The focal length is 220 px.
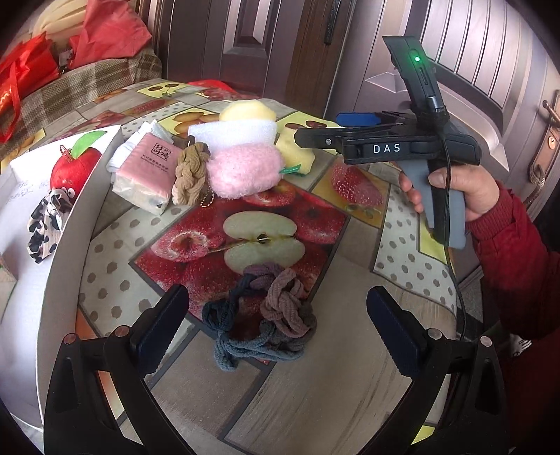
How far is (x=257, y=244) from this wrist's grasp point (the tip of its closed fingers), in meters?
0.042

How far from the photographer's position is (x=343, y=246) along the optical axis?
6.93 inches

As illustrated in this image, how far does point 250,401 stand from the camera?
91mm

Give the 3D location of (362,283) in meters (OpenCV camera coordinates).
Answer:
(0.066, 0.042, 0.155)

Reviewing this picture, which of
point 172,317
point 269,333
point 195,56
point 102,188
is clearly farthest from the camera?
point 195,56

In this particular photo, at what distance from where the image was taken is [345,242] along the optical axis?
0.180 metres

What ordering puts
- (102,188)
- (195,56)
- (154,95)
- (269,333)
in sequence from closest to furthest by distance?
1. (269,333)
2. (102,188)
3. (154,95)
4. (195,56)

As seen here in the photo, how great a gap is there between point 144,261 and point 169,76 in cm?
81.4

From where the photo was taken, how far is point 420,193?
16.8 centimetres

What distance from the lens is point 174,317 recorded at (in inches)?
3.39

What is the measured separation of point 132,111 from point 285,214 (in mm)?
384

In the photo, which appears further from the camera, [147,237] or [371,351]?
[147,237]

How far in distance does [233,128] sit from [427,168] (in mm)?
182

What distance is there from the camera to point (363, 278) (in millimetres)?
158

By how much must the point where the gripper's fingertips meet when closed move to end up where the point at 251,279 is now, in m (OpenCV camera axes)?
(-0.015, -0.005, -0.006)

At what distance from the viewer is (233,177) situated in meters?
0.156

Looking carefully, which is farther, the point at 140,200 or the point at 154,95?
the point at 154,95

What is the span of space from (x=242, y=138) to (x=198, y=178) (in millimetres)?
68

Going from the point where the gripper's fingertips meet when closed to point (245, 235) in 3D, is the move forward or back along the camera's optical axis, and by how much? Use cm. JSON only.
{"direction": "forward", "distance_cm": 3.5}

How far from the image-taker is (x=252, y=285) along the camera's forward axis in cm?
12.4

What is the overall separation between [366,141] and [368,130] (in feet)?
0.082

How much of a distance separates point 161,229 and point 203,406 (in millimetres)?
132

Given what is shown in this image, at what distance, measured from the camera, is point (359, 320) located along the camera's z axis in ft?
0.441

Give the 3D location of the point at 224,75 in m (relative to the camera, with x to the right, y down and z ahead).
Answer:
(-0.203, -0.598, 0.664)

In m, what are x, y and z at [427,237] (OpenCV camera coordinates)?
(0.172, 0.009, 0.204)

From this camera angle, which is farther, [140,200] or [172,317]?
[140,200]

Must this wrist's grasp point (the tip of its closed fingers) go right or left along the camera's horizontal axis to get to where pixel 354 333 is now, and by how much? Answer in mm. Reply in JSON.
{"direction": "right", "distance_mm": 52}
